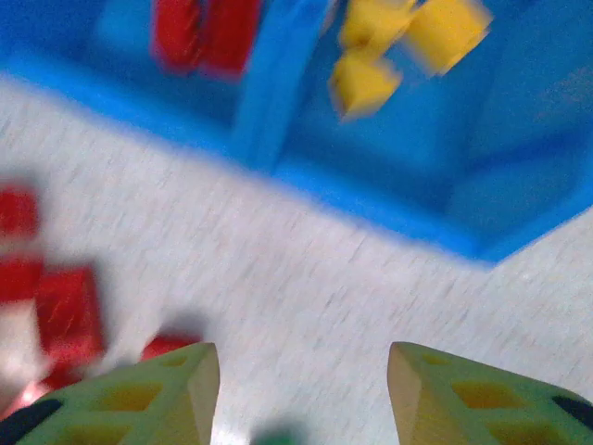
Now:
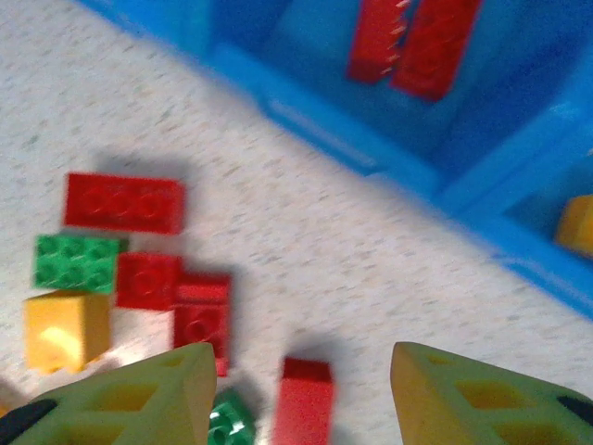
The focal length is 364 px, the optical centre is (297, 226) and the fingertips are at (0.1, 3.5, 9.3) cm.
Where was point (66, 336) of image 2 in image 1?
out of view
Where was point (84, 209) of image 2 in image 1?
out of view
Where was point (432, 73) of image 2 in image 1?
[229, 48]
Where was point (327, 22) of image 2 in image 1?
[140, 21]
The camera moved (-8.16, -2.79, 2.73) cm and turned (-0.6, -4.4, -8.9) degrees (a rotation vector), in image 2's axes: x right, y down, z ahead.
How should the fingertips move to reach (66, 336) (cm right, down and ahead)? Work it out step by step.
In image 1: out of view, so can't triangulate
Depth by eye ≈ 19.7 cm
Right of the camera ≈ -12.7 cm
Down from the camera ≈ 6.1 cm
From the fingertips = (right, down, depth) - fingertips = (-12.7, 6.1, 19.7) - (0.1, 3.5, 9.3) = (-12.8, 2.6, 10.4) cm
Between the fingers? no
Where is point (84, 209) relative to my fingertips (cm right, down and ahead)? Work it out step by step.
In image 1: out of view, so can't triangulate
Depth by eye ≈ 20.7 cm
Right of the camera ≈ -12.3 cm
Down from the camera ≈ -1.0 cm
From the fingertips = (right, down, depth) - fingertips = (-12.3, -1.0, 20.7) - (0.1, 3.5, 9.3) = (-12.4, -4.5, 11.4) cm
Between the fingers? no
